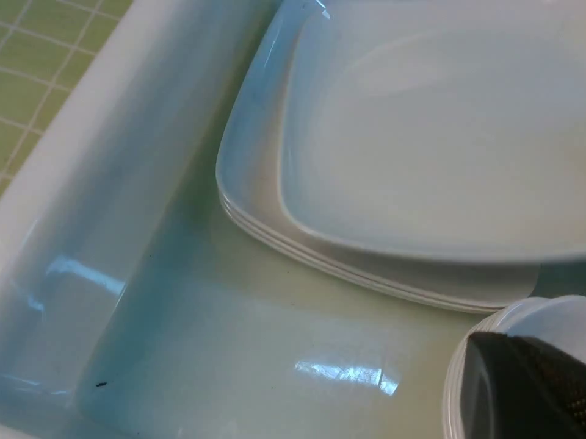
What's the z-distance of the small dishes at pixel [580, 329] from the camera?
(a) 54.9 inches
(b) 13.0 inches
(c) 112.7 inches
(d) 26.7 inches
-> (b) 13.0 inches
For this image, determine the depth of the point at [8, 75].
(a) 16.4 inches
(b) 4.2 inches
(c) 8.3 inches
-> (a) 16.4 inches
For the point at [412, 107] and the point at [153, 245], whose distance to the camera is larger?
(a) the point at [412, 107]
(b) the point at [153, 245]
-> (a) the point at [412, 107]
